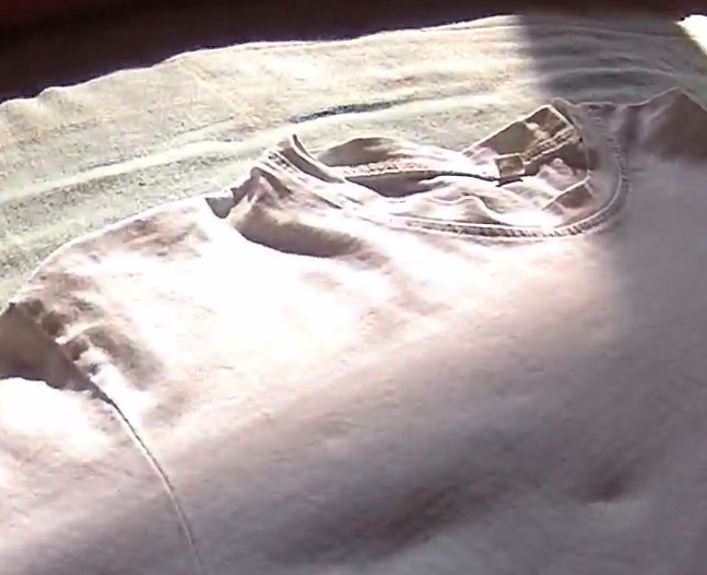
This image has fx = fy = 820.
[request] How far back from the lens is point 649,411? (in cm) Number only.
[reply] 25.3
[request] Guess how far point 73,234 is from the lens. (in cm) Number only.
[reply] 30.6
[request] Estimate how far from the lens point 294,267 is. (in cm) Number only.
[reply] 29.6
